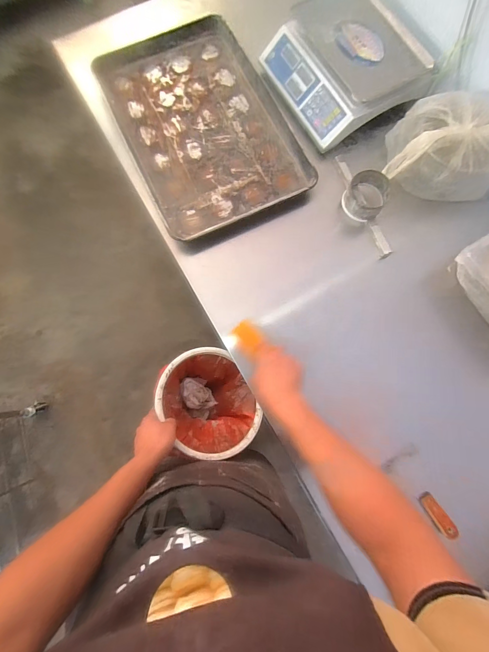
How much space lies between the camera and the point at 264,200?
78.1 cm

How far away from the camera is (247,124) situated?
2.716 ft

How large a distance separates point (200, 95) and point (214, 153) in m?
0.192

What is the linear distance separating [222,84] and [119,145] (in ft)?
1.158

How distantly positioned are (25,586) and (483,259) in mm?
939

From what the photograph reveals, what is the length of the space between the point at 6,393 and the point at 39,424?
8.56 inches

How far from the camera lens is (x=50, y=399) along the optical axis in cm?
148.3

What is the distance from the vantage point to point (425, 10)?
694 millimetres

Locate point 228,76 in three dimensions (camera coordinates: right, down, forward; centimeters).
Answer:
(-4.5, -71.5, 85.6)

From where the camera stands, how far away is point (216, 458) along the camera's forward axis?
63.2 centimetres

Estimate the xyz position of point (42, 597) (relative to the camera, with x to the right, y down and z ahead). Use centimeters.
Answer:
(-21.3, 28.7, 31.5)

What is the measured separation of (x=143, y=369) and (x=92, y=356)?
363 millimetres

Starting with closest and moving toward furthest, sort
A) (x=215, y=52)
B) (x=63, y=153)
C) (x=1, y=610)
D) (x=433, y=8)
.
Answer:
(x=1, y=610) → (x=433, y=8) → (x=215, y=52) → (x=63, y=153)

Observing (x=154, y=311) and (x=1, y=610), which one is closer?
(x=1, y=610)

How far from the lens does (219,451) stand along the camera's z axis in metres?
0.660

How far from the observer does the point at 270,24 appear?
803 millimetres

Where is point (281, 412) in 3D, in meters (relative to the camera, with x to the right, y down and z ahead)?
(0.065, 0.150, 0.520)

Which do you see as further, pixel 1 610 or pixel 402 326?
pixel 402 326

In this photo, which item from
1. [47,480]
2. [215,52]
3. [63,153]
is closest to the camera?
[215,52]

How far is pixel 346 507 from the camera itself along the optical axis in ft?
1.280

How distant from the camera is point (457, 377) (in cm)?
72.7

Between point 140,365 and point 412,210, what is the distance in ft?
3.945

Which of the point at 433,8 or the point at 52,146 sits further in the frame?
the point at 52,146
